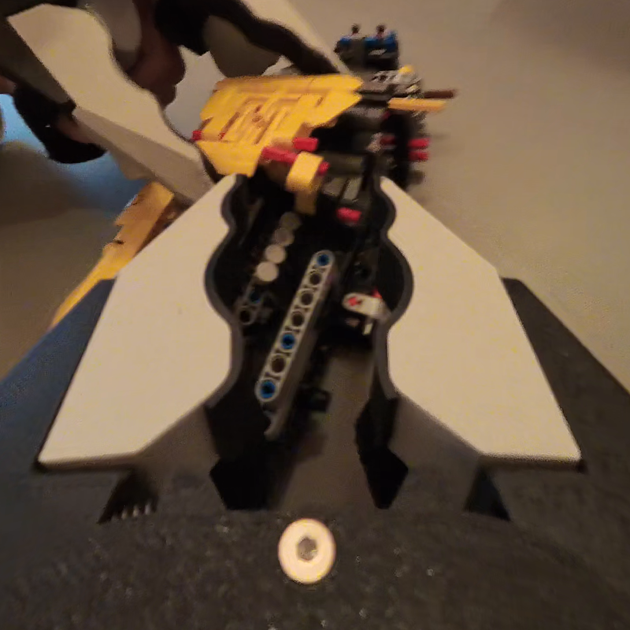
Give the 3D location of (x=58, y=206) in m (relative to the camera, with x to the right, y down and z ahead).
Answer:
(-0.154, -0.070, 0.273)

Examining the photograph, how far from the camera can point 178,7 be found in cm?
17.6

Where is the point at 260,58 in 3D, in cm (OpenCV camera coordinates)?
(-2.5, -12.0, 19.4)

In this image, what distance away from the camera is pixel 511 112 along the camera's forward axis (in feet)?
0.754

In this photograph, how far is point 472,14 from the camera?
0.268 metres

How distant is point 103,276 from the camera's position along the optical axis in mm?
176

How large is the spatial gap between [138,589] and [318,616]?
0.72 inches

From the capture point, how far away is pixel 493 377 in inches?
3.00

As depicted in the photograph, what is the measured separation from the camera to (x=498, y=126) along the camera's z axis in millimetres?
228

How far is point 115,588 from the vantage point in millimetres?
53

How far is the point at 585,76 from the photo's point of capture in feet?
0.751

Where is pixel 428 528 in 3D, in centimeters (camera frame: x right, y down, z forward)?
(1.3, 2.2, 5.7)

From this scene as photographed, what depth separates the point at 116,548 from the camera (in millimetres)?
56
